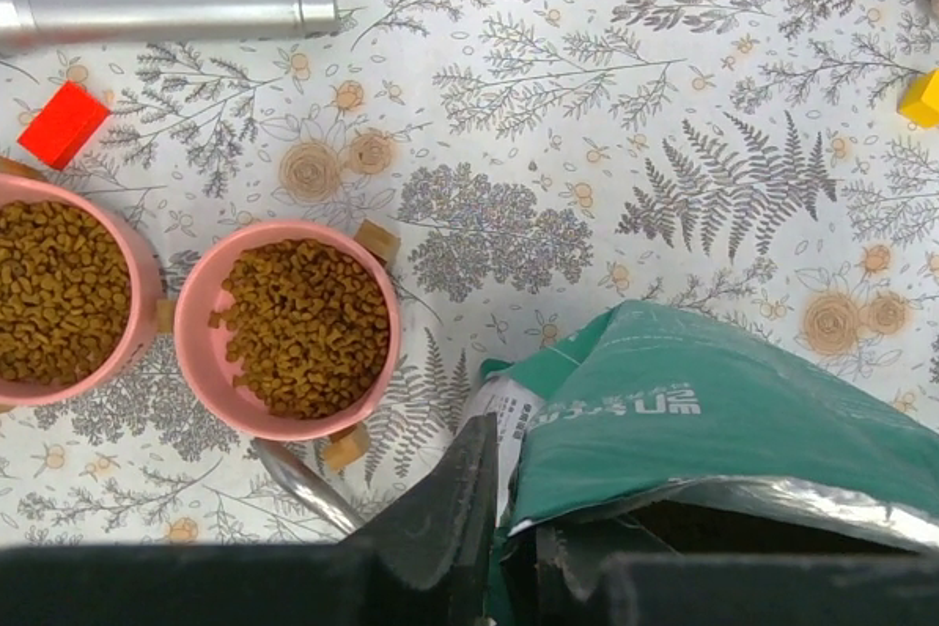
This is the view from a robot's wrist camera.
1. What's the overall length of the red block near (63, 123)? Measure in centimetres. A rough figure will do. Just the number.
5
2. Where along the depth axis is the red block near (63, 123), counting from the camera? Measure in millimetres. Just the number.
414
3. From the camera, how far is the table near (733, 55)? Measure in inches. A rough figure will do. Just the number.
18
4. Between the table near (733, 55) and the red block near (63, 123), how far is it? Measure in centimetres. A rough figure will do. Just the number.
43
